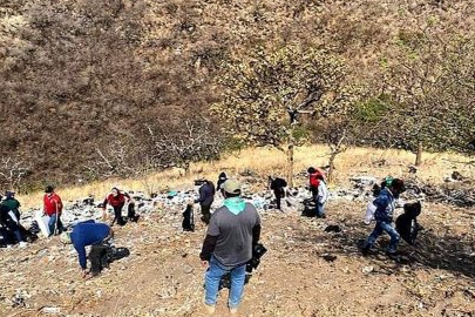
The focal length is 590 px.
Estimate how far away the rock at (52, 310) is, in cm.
903.5
